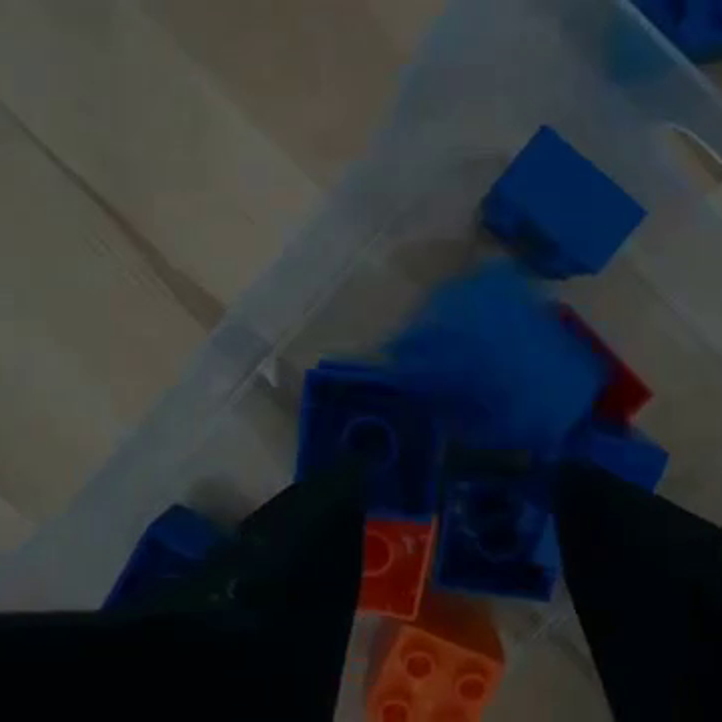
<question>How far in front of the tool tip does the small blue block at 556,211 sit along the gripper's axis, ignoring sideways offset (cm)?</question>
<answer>The small blue block at 556,211: 5.8 cm.</answer>
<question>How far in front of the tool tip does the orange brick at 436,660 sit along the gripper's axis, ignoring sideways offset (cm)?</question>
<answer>The orange brick at 436,660: 4.1 cm.</answer>
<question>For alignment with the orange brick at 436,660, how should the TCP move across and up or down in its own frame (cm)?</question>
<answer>The in-plane displacement from the gripper axis to the orange brick at 436,660 amounts to 0.2 cm left and 8.1 cm down.</answer>
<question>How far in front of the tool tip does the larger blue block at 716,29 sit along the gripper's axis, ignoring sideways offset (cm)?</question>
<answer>The larger blue block at 716,29: 8.5 cm.</answer>
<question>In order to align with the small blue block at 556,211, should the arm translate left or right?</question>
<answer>Right, as far as I can tell.</answer>
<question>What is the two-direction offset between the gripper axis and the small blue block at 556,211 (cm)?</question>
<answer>The gripper should go 2.5 cm right and 3.6 cm up.</answer>
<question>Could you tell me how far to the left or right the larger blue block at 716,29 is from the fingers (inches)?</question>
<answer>Probably 2.6 in right.</answer>
